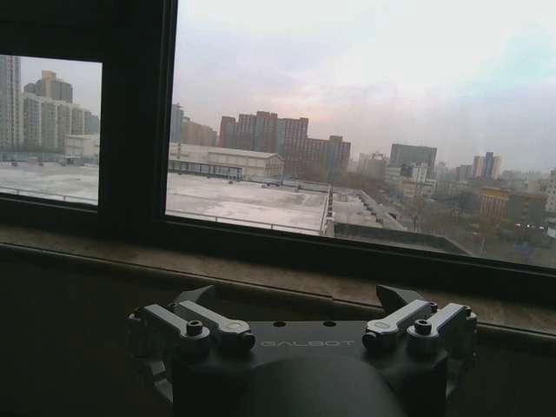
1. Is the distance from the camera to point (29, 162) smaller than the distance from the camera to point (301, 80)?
No.
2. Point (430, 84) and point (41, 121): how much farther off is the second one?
~99 mm.
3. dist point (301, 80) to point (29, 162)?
~525 mm.
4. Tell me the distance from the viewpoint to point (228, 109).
~567 mm.
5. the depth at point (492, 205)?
~527 mm.
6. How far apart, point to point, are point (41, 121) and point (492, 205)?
~788 mm.
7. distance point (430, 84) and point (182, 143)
~410 mm.
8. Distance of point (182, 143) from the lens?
~582 mm.
